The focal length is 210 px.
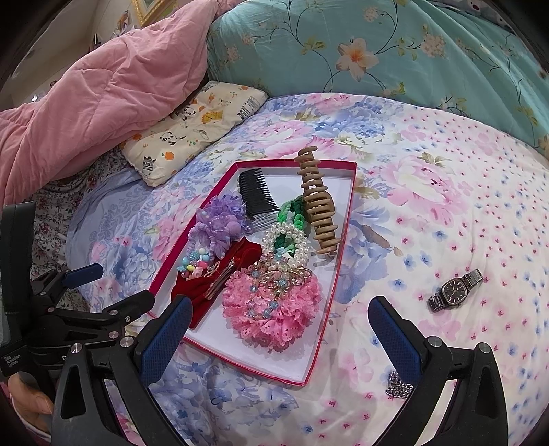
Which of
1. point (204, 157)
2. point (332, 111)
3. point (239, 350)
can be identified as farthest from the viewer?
point (204, 157)

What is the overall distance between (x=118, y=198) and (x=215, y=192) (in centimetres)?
36.8

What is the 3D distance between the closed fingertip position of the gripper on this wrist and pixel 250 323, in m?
0.067

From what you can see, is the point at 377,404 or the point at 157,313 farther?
the point at 157,313

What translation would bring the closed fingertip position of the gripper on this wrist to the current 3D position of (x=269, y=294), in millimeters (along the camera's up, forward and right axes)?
(-18, 63, -10)

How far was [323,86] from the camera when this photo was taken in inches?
17.42

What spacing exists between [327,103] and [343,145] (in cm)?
17.4

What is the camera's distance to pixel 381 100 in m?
0.364

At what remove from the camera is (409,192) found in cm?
24.9

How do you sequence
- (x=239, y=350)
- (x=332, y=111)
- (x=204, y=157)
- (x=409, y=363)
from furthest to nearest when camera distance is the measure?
(x=204, y=157) > (x=332, y=111) > (x=239, y=350) > (x=409, y=363)

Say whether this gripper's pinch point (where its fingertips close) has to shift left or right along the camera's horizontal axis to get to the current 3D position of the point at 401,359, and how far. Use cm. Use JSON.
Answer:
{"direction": "right", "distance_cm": 5.1}

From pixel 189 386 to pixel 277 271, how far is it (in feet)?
0.545

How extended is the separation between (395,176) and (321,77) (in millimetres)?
357

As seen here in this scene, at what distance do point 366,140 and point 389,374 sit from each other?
0.374 metres

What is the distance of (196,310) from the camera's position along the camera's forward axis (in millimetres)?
215

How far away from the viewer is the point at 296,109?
476mm

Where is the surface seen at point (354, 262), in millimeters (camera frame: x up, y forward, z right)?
(-30, 216, 82)

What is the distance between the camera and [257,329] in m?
0.164

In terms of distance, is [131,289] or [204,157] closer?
[131,289]

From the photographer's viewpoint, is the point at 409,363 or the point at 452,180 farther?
the point at 452,180

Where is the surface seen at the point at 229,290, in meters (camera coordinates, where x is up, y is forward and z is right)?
(-0.053, 0.196, -0.048)

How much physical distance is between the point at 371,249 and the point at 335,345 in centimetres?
11.1

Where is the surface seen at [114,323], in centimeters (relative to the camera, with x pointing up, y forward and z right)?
(-6.0, 10.2, -11.3)

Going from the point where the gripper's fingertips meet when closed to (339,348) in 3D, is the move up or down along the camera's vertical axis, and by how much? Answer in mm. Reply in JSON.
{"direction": "down", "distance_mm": 66}

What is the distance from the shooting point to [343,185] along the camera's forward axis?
0.290 metres

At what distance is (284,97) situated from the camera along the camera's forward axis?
512 mm

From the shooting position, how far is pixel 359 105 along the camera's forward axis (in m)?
0.389
